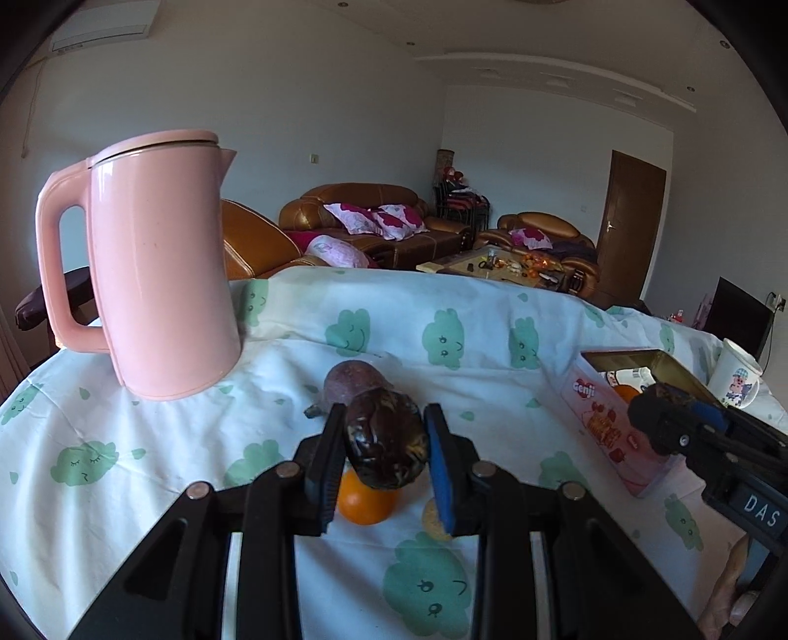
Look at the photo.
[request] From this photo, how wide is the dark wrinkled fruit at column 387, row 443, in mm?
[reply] About 28 millimeters
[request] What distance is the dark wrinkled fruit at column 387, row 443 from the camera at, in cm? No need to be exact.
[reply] About 9 centimeters
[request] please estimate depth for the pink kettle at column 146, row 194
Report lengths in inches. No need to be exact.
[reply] About 6 inches
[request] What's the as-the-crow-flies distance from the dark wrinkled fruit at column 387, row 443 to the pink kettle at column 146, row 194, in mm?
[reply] About 215 millimeters
